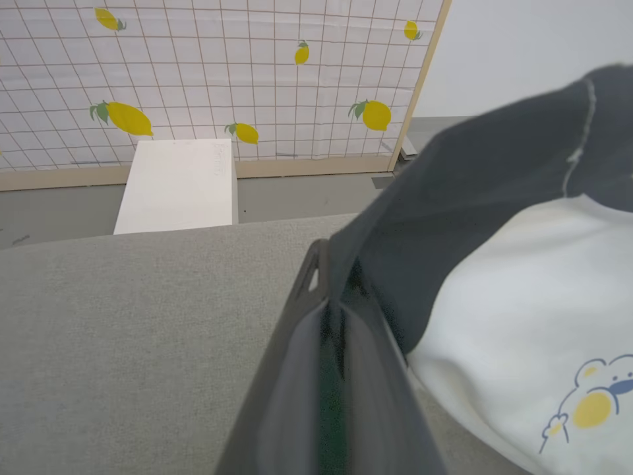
what depth is the white box at
Measure in inches. Round it. Write "not visible" for anything that's not in the picture. Depth: 27 inches.
How far back from the lens is pixel (211, 56)? Measure in inches. Round it. Maybe 24 inches.
Find a lemon-print panel and give the pixel. Write "not visible" for anything that's not in the picture. (162, 65)
Looking at this photo, what's the depth of pixel (212, 161)? Measure in inches. Round it. I'd say 29 inches.
